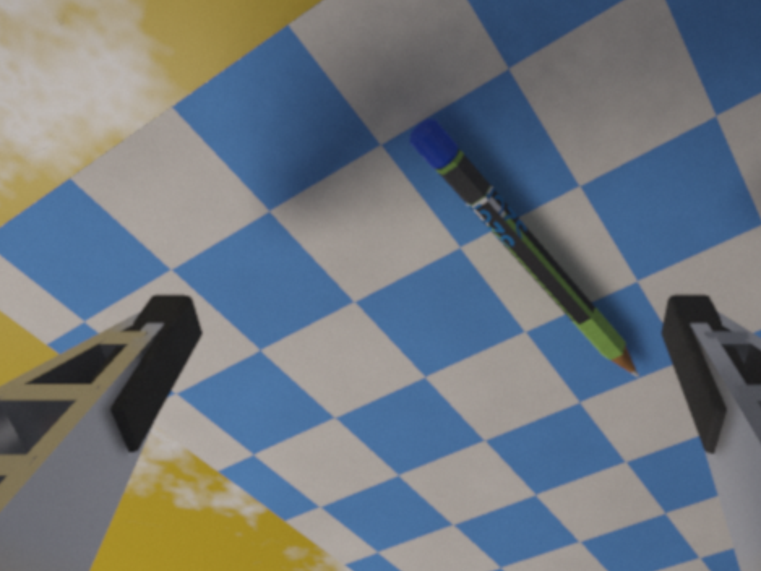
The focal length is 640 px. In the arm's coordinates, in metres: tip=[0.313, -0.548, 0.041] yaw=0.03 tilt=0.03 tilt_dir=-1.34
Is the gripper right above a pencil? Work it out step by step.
Pencil: at (518, 239)
Spot straight below the gripper: (436, 240)
Error right in the picture ≈ 0.019 m
Error up in the picture ≈ 0.005 m
Picture right, in the arm's axes = (cos(yaw), sin(yaw)) = (cos(0.03), sin(0.03)) = (1.000, 0.030)
Picture up, in the arm's axes = (-sin(yaw), cos(yaw)) = (-0.030, 1.000)
Move = error right × picture right + error up × picture up = 0.019 × (1.000, 0.030) + 0.005 × (-0.030, 1.000) = (0.019, 0.006) m
Goal = tip + move = (0.313, -0.548) + (0.019, 0.006) = (0.332, -0.542) m
Length of the move = √(0.019² + 0.006²) = 0.01992 m
Lined up (within 0.02 m)? 0.01992 < 0.02, so yes
